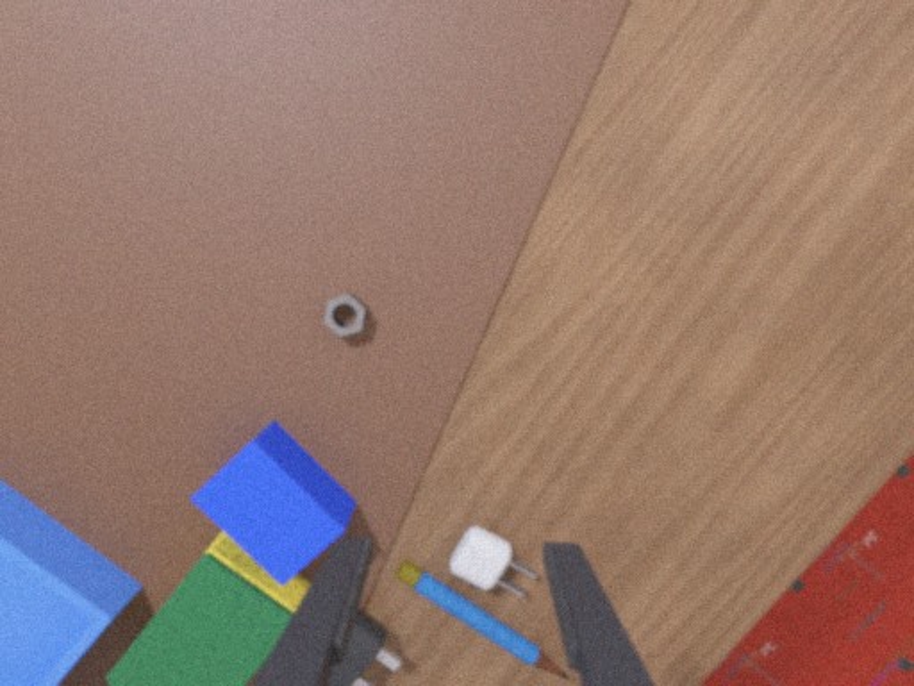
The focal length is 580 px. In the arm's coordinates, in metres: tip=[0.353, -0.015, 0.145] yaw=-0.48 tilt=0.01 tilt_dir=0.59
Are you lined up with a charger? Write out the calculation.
Charger: pixel (486, 560)
Where the gripper would land: (458, 382)
Offset right in the picture ≈ 0.016 m
Offset up in the picture ≈ -0.093 m
Picture right, in the arm's axes = (cos(yaw), sin(yaw)) = (cos(-0.48), sin(-0.48)) = (0.887, -0.462)
Picture up, in the arm's axes = (-sin(yaw), cos(yaw)) = (0.462, 0.887)
Move = offset right * picture right + offset up * picture up = 0.016 * (0.887, -0.462) + (-0.093) * (0.462, 0.887) = (-0.029, -0.090) m
Goal = tip + move = (0.353, -0.015) + (-0.029, -0.090) = (0.324, -0.105) m
Distance to move = sqrt((-0.029)^2 + (-0.090)^2) = 0.095 m
Lined up (within 0.02 m)? 0.095 >= 0.02, so no
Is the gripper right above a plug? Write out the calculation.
Plug: pixel (363, 654)
Where the gripper would land: (458, 382)
Offset right in the picture ≈ -0.049 m
Offset up in the picture ≈ -0.144 m
Picture right, in the arm's axes = (cos(yaw), sin(yaw)) = (cos(-0.48), sin(-0.48)) = (0.887, -0.462)
Picture up, in the arm's axes = (-sin(yaw), cos(yaw)) = (0.462, 0.887)
Move = offset right * picture right + offset up * picture up = -0.049 * (0.887, -0.462) + (-0.144) * (0.462, 0.887) = (-0.110, -0.105) m
Goal = tip + move = (0.353, -0.015) + (-0.110, -0.105) = (0.243, -0.120) m
Distance to move = sqrt((-0.110)^2 + (-0.105)^2) = 0.152 m
Lined up (within 0.02 m)? 0.152 >= 0.02, so no
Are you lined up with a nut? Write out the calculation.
Nut: pixel (338, 324)
Where the gripper would land: (458, 382)
Offset right in the picture ≈ -0.062 m
Offset up in the picture ≈ 0.032 m
Picture right, in the arm's axes = (cos(yaw), sin(yaw)) = (cos(-0.48), sin(-0.48)) = (0.887, -0.462)
Picture up, in the arm's axes = (-sin(yaw), cos(yaw)) = (0.462, 0.887)
Move = offset right * picture right + offset up * picture up = -0.062 * (0.887, -0.462) + 0.032 * (0.462, 0.887) = (-0.040, 0.057) m
Goal = tip + move = (0.353, -0.015) + (-0.040, 0.057) = (0.313, 0.042) m
Distance to move = sqrt((-0.040)^2 + 0.057^2) = 0.070 m
Lined up (within 0.02 m)? 0.070 >= 0.02, so no
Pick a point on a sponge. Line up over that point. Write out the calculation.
Sponge: pixel (213, 624)
Where the gripper would land: (458, 382)
Offset right in the picture ≈ -0.123 m
Offset up in the picture ≈ -0.119 m
Picture right, in the arm's axes = (cos(yaw), sin(yaw)) = (cos(-0.48), sin(-0.48)) = (0.887, -0.462)
Picture up, in the arm's axes = (-sin(yaw), cos(yaw)) = (0.462, 0.887)
Move = offset right * picture right + offset up * picture up = -0.123 * (0.887, -0.462) + (-0.119) * (0.462, 0.887) = (-0.164, -0.049) m
Goal = tip + move = (0.353, -0.015) + (-0.164, -0.049) = (0.189, -0.064) m
Distance to move = sqrt((-0.164)^2 + (-0.049)^2) = 0.171 m
Already lined up (within 0.02 m)? 0.171 >= 0.02, so no
